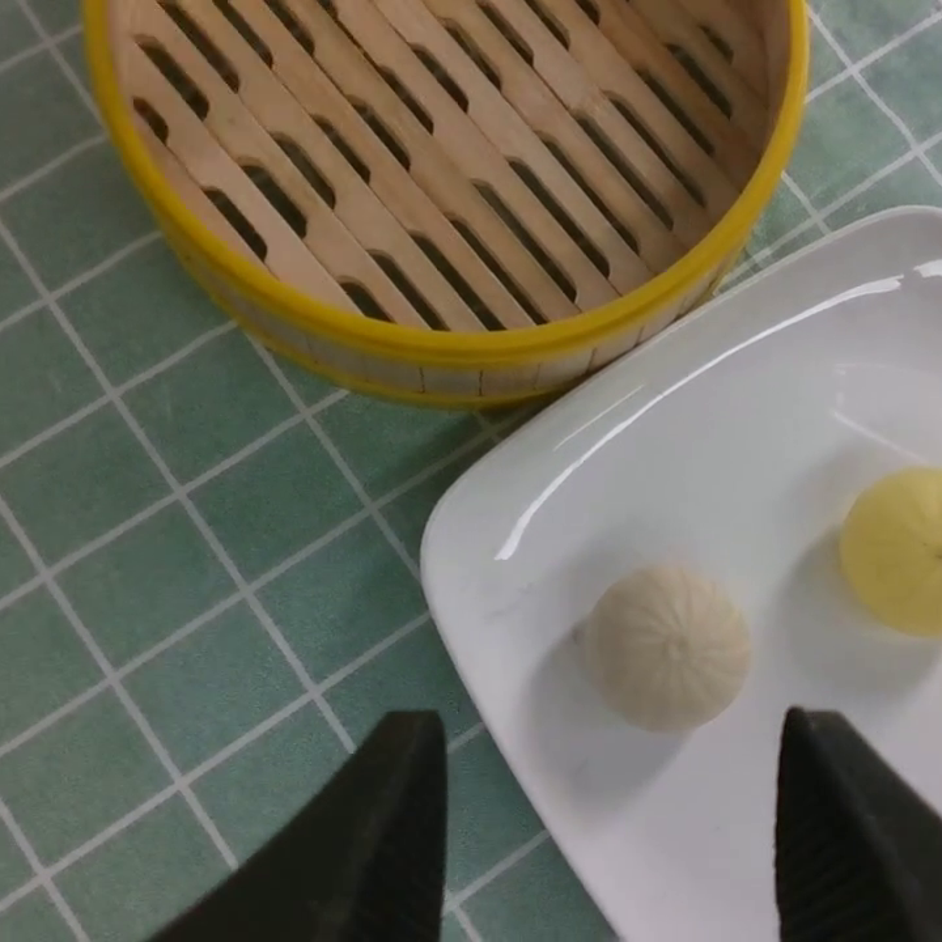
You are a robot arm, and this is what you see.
Query: Tell me the distance between the camera and the off-white bun. A rough figure will do.
Result: 14 inches or so.
Query: Please give distance of the basket located at 454,181 from the off-white bun located at 663,639. A rough figure will do.
Result: It's about 7 inches.
Query: What's the z-distance of the basket located at 454,181 from the camera? A rough figure will do.
Result: It's roughly 16 inches from the lens.
Query: Ignore everything else; how wide is the off-white bun? A rough figure will do.
Result: 2 inches wide.
